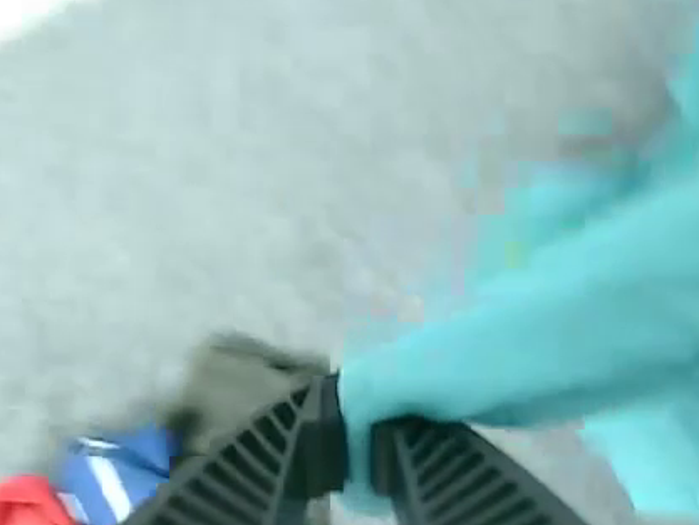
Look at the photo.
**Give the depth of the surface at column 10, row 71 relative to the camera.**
45.5 cm

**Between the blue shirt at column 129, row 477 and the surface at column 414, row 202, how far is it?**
17.0 cm

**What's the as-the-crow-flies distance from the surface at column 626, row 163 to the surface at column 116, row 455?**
24.7 cm

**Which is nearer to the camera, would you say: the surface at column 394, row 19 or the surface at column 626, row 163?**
the surface at column 626, row 163

